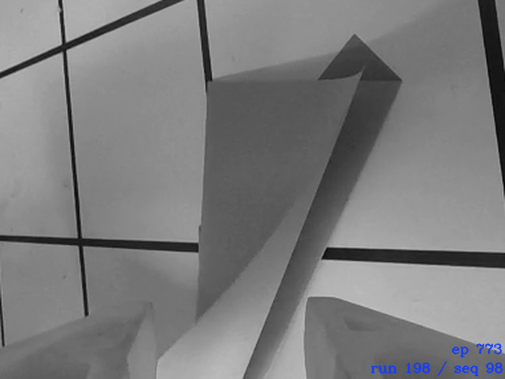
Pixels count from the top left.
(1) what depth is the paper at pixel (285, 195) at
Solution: 17.7 cm
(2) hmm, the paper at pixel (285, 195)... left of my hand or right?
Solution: Right
